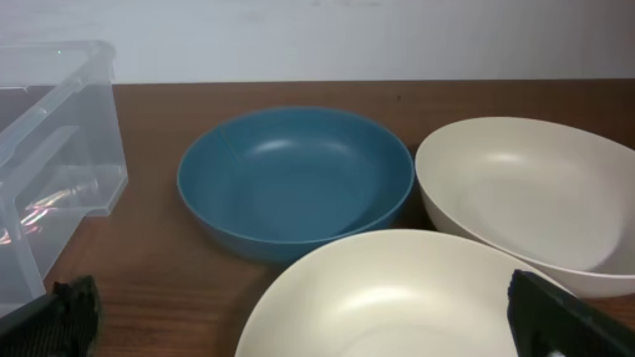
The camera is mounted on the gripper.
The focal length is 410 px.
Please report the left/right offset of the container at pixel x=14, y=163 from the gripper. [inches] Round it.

7 inches left, approximately.

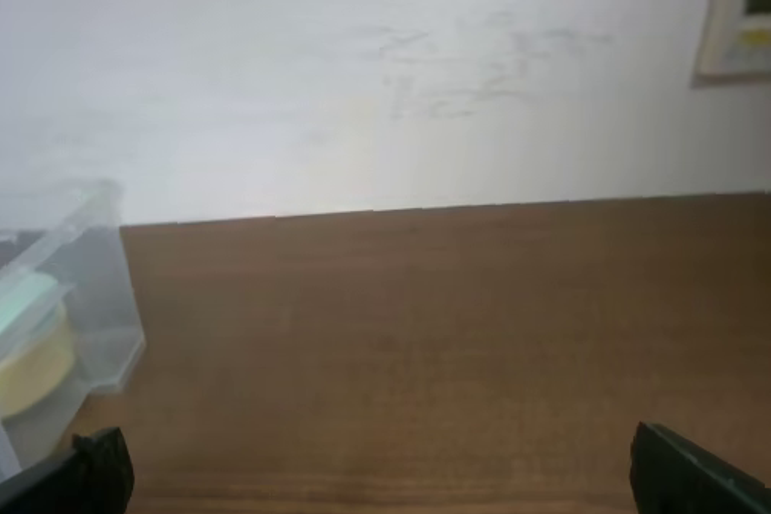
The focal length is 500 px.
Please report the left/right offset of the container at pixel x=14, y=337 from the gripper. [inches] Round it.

7 inches left, approximately.

